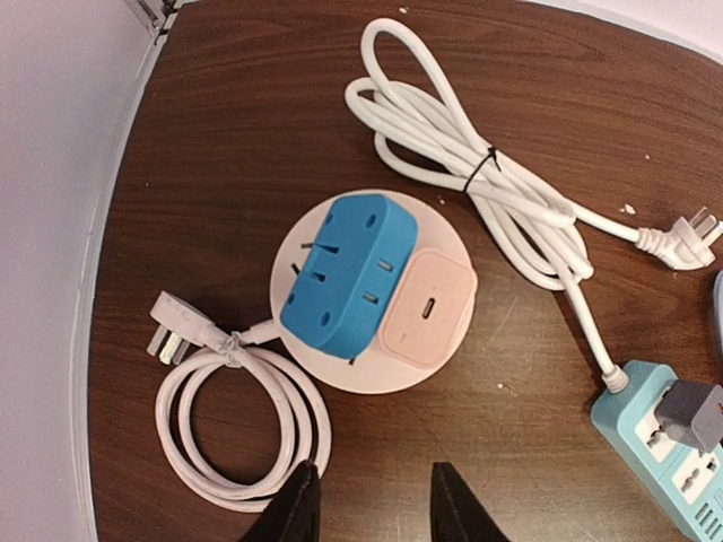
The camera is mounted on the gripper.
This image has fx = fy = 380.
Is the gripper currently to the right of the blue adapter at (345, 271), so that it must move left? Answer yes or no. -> Yes.
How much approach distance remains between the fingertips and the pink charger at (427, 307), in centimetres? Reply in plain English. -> Looking down the gripper's axis, the fingertips are behind the pink charger at (427, 307) by 5.9 centimetres.
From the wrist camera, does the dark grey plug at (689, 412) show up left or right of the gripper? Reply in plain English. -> With the gripper as reference, the dark grey plug at (689, 412) sits to the right.
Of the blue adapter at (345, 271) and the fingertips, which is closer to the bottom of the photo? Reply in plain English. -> The fingertips are closer to the bottom edge than the blue adapter at (345, 271).
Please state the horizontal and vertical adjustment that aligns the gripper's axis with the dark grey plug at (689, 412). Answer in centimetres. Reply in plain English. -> To line the gripper up with the dark grey plug at (689, 412) in its own frame, it should move 15.5 centimetres to the right and 2.7 centimetres down.
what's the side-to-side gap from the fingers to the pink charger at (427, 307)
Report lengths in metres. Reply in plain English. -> For the fingers to line up with the pink charger at (427, 307), the hand should shift 0.019 metres to the right.
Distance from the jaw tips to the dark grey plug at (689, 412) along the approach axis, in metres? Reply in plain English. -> In the gripper's forward direction, the gap from the tips to the dark grey plug at (689, 412) measures 0.035 metres.
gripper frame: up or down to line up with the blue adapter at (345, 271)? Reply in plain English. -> In the gripper frame, pointing straight at the blue adapter at (345, 271) requires the gripper to move up.
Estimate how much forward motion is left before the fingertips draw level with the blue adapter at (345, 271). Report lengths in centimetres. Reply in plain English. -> The remaining forward travel before the fingers are even with the blue adapter at (345, 271) is 6.6 centimetres.
